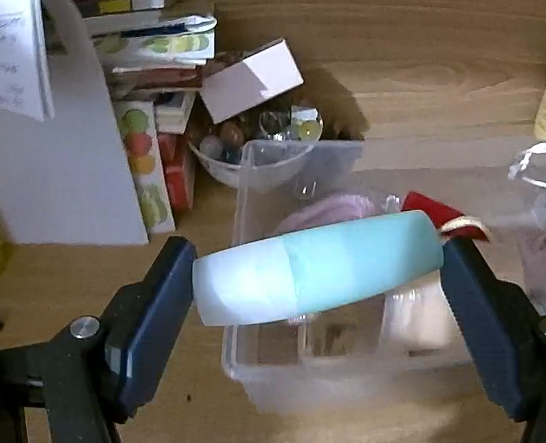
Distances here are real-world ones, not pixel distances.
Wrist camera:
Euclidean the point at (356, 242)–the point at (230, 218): 8.7 in.
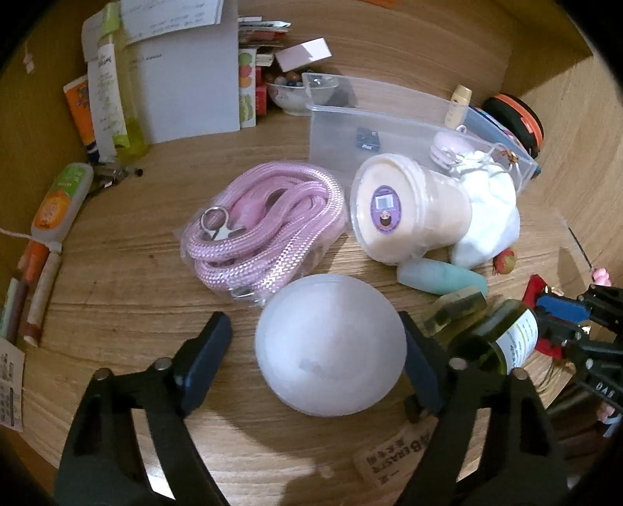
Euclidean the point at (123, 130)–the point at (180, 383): 11.0 in.
